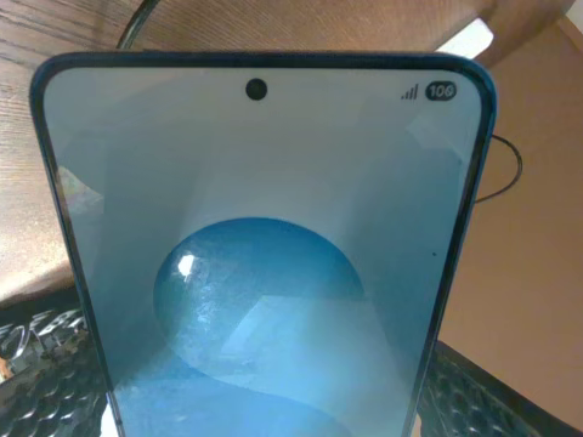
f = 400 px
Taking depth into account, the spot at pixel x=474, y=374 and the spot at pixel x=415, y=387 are two centimetres apart.
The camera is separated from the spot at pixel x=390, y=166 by seven centimetres.
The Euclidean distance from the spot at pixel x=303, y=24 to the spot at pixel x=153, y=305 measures twenty-three centimetres.
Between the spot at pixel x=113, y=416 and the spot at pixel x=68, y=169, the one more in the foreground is the spot at pixel x=68, y=169.
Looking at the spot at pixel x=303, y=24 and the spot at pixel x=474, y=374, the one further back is the spot at pixel x=303, y=24.
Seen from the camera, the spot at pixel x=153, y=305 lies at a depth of eight centimetres.
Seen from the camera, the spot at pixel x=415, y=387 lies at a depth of nine centimetres.
